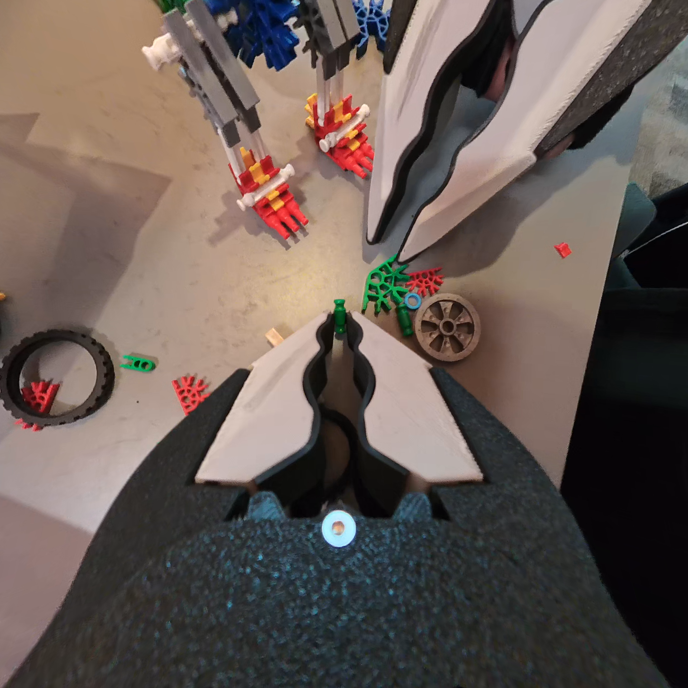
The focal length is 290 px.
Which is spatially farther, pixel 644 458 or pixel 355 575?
pixel 644 458

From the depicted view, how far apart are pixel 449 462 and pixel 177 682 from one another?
0.056 metres

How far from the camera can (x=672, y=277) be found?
1.986 ft

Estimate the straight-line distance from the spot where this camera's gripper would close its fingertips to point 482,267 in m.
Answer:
0.090

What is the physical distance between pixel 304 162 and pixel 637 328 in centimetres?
22.8

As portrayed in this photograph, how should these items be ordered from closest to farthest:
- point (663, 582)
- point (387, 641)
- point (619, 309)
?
point (387, 641) → point (663, 582) → point (619, 309)

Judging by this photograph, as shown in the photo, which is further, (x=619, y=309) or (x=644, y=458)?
(x=619, y=309)

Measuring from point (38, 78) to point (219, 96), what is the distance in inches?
5.61

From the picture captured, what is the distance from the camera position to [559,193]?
182 mm

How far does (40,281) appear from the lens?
0.477ft

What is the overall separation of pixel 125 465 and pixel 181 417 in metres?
0.033

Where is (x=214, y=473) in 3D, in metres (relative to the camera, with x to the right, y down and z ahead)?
(-0.029, 0.029, 0.064)

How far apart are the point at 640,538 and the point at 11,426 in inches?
12.77

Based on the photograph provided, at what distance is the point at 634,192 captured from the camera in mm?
579

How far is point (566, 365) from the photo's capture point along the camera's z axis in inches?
6.74

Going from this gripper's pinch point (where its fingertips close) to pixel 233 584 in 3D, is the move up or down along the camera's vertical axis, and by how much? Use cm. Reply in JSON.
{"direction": "down", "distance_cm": 5.3}

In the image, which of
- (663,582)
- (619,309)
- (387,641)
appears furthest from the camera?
(619,309)

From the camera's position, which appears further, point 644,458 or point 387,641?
point 644,458

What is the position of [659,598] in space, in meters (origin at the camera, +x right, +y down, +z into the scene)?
(0.161, 0.130, 0.147)

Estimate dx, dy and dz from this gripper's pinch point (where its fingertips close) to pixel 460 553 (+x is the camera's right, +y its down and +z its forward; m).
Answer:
(0.019, 0.050, -0.104)

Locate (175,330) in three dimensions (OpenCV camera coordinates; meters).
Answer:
(-0.088, -0.007, 0.150)

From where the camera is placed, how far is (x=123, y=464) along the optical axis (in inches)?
5.56

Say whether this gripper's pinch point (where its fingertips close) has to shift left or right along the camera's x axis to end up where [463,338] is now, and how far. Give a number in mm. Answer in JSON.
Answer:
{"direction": "right", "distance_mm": 67}

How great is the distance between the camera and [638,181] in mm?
1364

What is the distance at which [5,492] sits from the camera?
5.31 inches

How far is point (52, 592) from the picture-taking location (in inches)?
5.23
